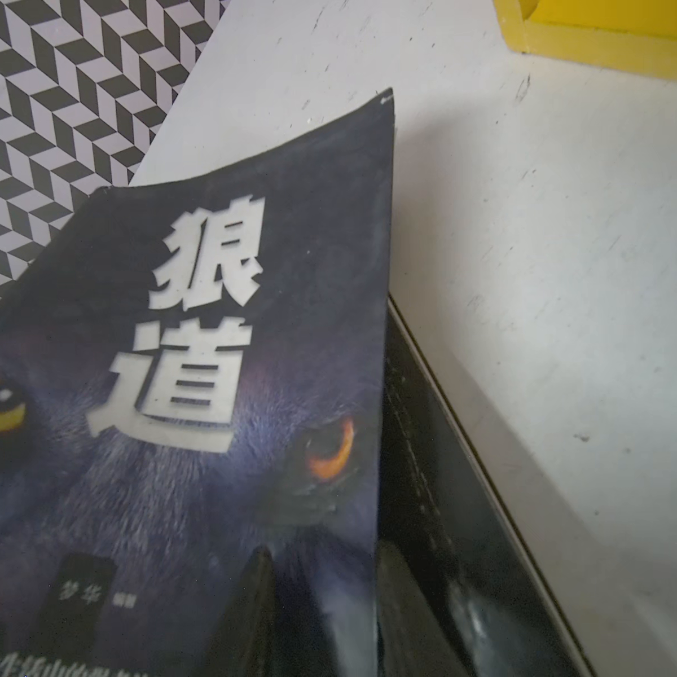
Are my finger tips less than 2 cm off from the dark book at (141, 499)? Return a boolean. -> false
